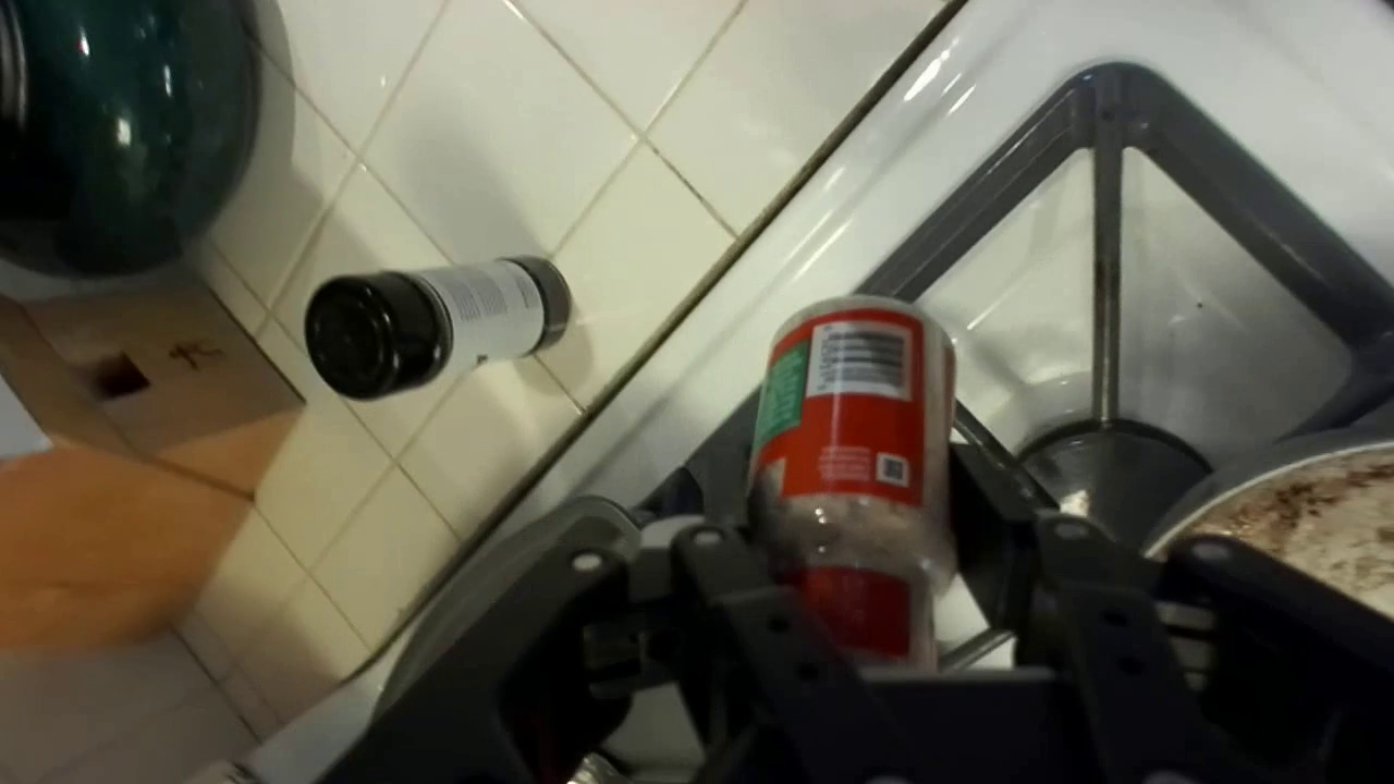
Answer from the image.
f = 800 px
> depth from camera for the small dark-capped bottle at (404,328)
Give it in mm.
274mm
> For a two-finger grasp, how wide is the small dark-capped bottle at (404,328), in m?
0.039m
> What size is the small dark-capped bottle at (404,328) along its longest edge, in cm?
11.2cm
